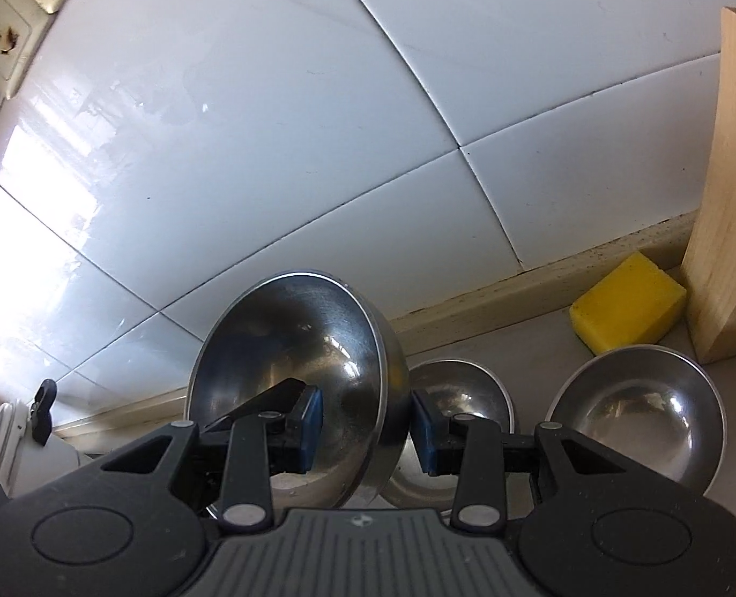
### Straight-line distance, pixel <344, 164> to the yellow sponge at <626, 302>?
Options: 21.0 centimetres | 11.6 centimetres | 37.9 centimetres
21.0 centimetres

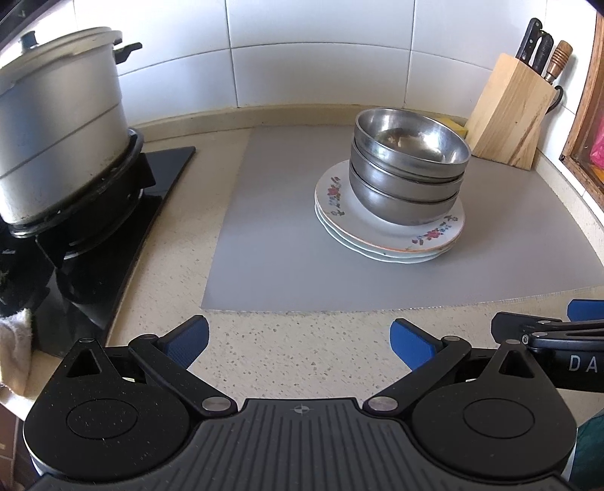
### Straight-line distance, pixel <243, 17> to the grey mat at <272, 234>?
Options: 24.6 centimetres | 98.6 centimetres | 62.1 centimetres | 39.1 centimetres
39.1 centimetres

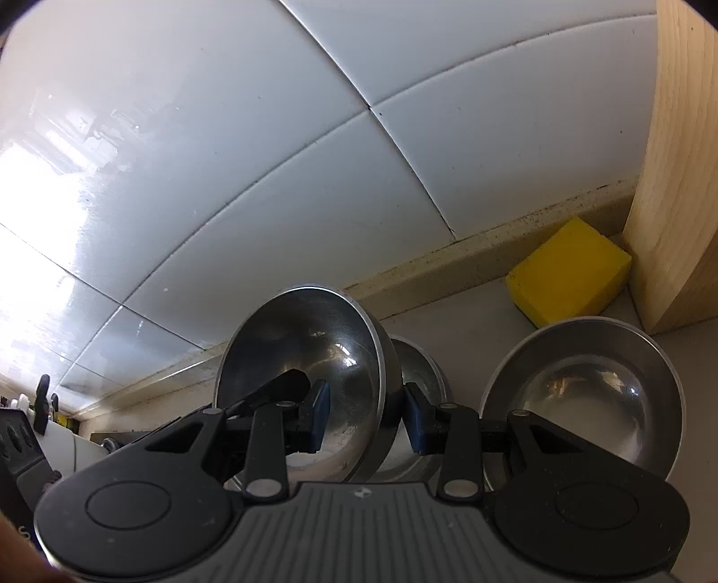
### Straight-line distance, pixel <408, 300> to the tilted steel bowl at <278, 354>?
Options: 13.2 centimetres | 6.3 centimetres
13.2 centimetres

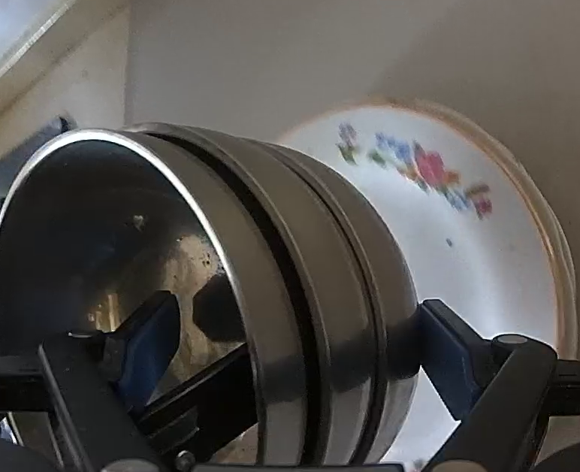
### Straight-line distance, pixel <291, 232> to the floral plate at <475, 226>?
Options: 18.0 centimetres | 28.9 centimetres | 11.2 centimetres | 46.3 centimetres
11.2 centimetres

